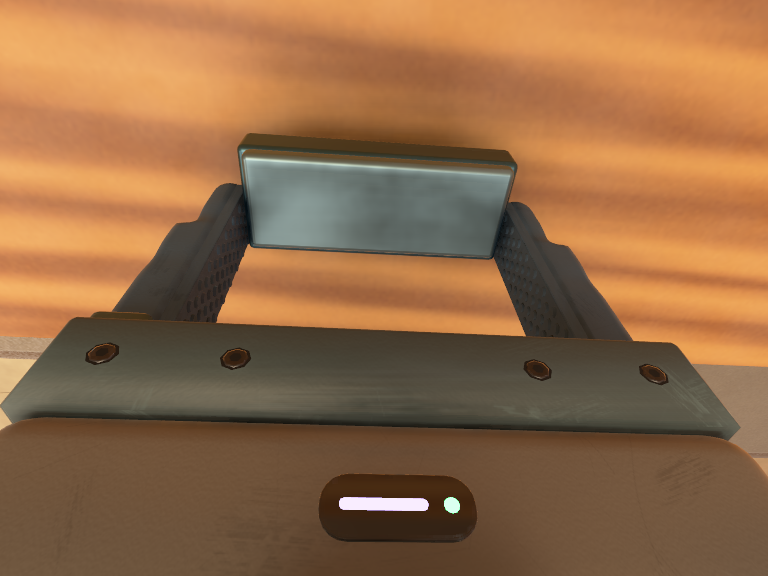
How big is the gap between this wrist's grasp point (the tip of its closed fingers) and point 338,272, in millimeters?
60

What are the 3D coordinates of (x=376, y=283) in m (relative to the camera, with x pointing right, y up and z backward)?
(-0.004, 0.002, -0.220)

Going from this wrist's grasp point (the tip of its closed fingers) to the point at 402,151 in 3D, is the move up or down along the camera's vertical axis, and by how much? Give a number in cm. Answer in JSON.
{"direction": "up", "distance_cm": 1.8}

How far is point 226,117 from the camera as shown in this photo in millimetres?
169

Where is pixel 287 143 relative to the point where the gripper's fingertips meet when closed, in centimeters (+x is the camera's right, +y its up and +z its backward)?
(-2.7, 2.0, 2.3)

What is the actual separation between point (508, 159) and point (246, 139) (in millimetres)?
85

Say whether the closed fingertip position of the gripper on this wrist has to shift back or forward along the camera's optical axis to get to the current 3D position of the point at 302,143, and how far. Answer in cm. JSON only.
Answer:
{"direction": "back", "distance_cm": 2.2}

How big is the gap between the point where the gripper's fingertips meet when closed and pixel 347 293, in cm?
7.0

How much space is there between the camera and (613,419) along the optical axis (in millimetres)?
67

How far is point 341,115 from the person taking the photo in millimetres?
170

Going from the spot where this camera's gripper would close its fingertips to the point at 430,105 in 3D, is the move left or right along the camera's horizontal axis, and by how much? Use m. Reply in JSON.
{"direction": "right", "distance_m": 0.021}

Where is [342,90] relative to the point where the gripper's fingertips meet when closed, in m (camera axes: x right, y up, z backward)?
(-0.012, 0.048, -0.003)

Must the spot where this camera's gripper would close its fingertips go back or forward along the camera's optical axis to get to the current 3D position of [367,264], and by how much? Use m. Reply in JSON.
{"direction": "forward", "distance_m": 0.051}

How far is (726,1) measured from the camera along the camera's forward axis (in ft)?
0.492

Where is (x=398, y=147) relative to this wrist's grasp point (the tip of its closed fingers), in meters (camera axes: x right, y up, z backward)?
(0.008, 0.020, 0.018)

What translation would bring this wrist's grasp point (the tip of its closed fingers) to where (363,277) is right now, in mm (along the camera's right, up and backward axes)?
(-7, -21, -56)

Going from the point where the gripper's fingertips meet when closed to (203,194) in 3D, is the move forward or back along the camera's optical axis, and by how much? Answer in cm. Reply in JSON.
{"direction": "forward", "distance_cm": 2.7}

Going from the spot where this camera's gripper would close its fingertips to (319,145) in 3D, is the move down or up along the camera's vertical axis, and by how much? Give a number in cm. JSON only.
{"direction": "up", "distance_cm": 1.9}
